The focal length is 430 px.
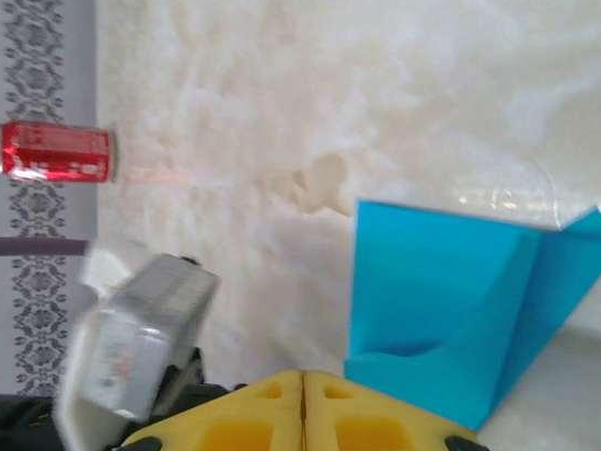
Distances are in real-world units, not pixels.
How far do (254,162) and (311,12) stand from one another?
0.083m

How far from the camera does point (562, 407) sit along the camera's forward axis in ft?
0.370

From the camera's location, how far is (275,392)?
80 mm

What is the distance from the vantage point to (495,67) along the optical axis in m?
0.126

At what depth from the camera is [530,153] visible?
118mm

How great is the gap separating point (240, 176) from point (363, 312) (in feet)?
0.407

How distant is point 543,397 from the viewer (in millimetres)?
117

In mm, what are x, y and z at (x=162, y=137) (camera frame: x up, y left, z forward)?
(76, 119, 372)

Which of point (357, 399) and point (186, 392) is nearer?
point (357, 399)

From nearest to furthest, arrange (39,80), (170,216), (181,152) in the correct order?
1. (181,152)
2. (170,216)
3. (39,80)

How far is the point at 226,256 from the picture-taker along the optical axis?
0.277 m

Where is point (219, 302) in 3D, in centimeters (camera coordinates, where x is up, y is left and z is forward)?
(-5.1, 5.4, 28.7)

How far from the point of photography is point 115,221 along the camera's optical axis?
52.6 centimetres

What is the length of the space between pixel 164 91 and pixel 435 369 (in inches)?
12.53

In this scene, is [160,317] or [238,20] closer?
[160,317]

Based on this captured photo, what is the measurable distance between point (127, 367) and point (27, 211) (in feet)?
1.965

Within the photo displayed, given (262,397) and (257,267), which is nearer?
(262,397)

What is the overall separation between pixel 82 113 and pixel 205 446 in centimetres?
68.9

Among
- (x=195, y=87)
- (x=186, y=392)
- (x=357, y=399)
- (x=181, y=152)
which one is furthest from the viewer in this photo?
(x=181, y=152)

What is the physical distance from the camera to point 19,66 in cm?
59.8

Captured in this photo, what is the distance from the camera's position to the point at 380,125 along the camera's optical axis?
16.4cm

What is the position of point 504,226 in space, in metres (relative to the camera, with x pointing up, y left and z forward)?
(0.000, -0.059, 0.123)

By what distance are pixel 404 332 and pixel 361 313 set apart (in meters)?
0.022
